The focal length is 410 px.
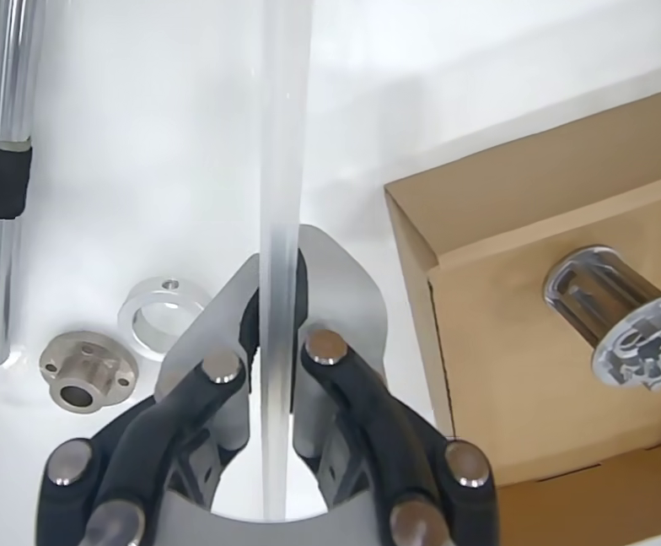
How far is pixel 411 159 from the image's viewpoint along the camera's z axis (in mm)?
196

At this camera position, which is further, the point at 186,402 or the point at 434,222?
the point at 434,222

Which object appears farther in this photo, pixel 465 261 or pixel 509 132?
pixel 509 132

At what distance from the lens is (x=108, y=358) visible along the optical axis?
0.23 meters

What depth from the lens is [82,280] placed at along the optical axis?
0.695ft

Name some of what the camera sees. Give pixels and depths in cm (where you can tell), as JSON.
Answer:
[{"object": "chrome steel rod", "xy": [13, 42], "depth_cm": 13.3}, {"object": "clear plastic bin", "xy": [286, 42]}]

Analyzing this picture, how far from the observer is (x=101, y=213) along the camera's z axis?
19.1cm

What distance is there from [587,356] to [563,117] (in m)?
0.17

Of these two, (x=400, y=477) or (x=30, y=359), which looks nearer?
(x=400, y=477)

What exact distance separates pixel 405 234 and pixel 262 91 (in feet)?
0.29

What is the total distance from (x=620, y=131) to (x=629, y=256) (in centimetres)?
9.2

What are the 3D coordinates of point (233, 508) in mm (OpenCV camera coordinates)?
(-87, 209, 366)

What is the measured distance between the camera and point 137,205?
0.628 feet

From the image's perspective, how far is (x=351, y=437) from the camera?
7.9cm

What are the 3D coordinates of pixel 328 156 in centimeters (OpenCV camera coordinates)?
(-0.2, -5.3, 18.9)

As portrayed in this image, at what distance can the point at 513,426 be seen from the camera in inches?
12.90

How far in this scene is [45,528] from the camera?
0.06 m

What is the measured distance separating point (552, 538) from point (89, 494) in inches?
14.88
